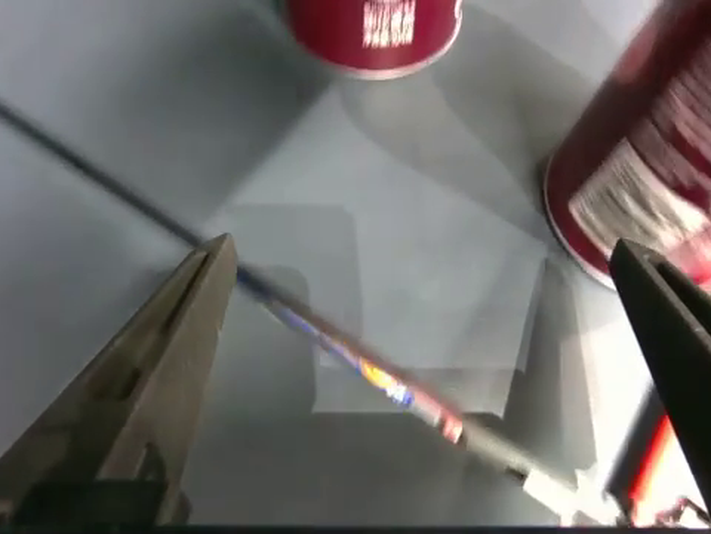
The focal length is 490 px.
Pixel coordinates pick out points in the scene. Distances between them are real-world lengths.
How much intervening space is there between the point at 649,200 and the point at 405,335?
0.234 ft

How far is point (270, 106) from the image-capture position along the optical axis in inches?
6.73

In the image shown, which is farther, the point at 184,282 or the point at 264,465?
the point at 264,465

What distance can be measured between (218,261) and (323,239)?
0.144ft

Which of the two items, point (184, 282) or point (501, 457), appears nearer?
point (184, 282)

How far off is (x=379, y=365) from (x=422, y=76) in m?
0.104

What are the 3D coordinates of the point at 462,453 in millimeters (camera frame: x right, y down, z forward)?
(29, 50, 128)

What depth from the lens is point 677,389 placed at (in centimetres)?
9.3

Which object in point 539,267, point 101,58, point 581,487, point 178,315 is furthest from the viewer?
point 101,58

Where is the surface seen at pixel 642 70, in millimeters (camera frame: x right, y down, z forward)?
(60, -41, 98)

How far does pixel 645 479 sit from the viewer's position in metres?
0.125

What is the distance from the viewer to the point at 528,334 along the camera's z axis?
0.454 feet

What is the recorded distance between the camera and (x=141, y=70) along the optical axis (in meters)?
0.178

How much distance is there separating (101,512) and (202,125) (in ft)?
0.434

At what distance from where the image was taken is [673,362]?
0.094 m

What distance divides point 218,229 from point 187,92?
54mm

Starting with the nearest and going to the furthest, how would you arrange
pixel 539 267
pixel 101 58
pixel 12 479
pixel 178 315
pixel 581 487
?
pixel 12 479 → pixel 178 315 → pixel 581 487 → pixel 539 267 → pixel 101 58

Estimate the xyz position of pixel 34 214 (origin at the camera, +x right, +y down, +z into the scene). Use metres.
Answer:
(-0.099, -0.016, 0.159)

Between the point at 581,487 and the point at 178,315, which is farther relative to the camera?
the point at 581,487

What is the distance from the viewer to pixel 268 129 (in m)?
0.167

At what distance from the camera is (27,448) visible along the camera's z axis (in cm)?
7.1

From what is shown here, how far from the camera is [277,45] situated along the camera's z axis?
0.589 feet

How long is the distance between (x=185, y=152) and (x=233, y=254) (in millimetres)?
59
